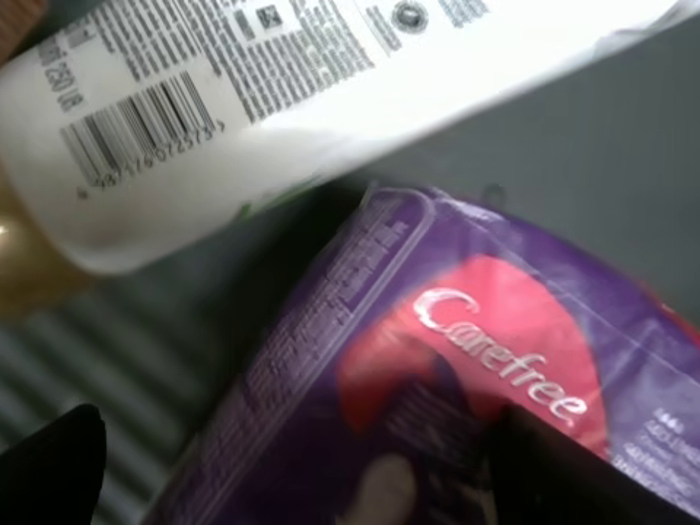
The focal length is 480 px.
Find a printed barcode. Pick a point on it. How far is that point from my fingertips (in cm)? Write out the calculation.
Where the fingertips would meet: pixel (285, 431), depth ~ 9.5 cm
Printed barcode: pixel (131, 136), depth ~ 8.8 cm
Ahead = object depth - fingertip depth = 8.8 - 9.5 = -0.7 cm
Right of the fingertips ~ -2.9 cm
Down from the fingertips ~ -5.7 cm
Straight-line distance = sqrt(ahead**2 + right**2 + down**2) = sqrt((-0.7)**2 + (-2.9)**2 + (-5.7)**2) = 6.4 cm
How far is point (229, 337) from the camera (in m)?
0.138
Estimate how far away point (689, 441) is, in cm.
8.1
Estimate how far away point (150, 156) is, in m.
0.089
